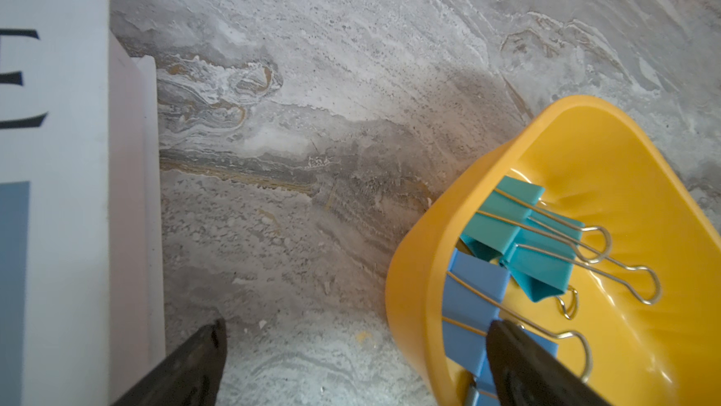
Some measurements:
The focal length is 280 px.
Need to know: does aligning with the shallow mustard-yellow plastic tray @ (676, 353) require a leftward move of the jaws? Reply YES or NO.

NO

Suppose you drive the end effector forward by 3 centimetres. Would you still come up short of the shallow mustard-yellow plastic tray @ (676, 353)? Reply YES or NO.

YES

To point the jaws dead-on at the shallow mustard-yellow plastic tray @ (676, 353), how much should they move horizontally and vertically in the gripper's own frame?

20.3 centimetres to the right / 8.9 centimetres down

